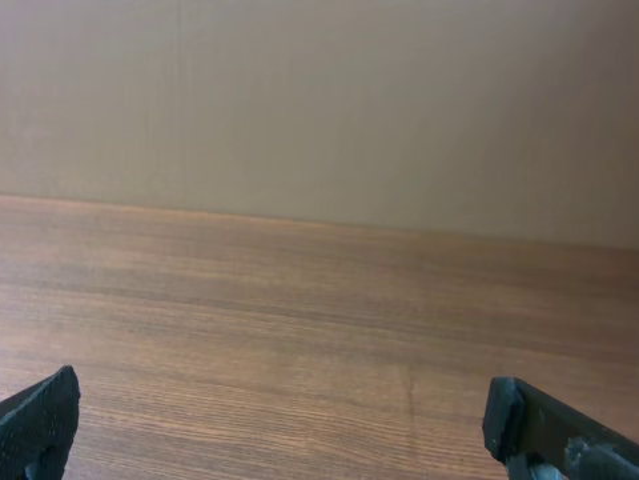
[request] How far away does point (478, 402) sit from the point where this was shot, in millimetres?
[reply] about 350 mm
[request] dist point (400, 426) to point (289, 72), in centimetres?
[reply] about 43.2 cm
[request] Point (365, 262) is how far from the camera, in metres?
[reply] about 0.541 m
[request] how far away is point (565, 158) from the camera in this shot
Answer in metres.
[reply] about 0.586 m
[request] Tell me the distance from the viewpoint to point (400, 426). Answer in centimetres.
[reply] about 32.0 cm
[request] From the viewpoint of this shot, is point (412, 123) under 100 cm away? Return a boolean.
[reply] true
